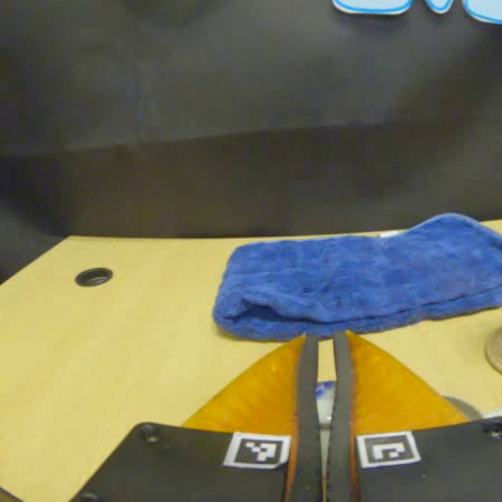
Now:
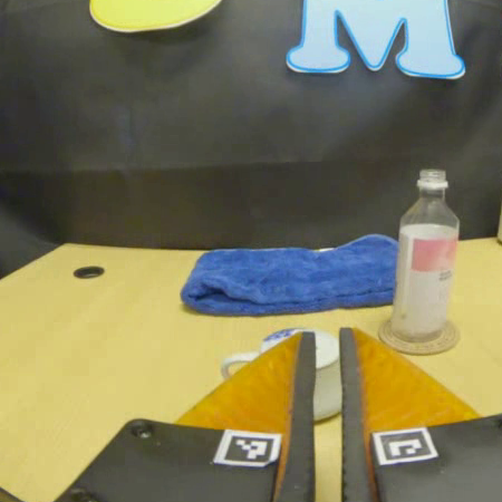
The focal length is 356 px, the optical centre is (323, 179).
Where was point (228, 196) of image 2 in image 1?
[263, 171]
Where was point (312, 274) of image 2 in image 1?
[388, 276]
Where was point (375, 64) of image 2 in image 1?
[440, 5]
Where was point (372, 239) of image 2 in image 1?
[446, 219]
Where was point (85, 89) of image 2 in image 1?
[79, 50]
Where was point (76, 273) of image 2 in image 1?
[84, 278]
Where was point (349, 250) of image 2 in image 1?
[421, 235]
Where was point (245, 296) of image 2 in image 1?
[304, 313]
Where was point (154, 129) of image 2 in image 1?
[166, 91]
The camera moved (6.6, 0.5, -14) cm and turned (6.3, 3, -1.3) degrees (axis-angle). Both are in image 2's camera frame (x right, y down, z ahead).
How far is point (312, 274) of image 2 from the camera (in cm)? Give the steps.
In image 1: (388, 276)
Lens distortion: too large to triangulate
Estimated depth ≈ 51.8 cm
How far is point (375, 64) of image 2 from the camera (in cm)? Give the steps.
In image 1: (440, 5)
Lens distortion: too large to triangulate
Estimated depth ≈ 70.8 cm
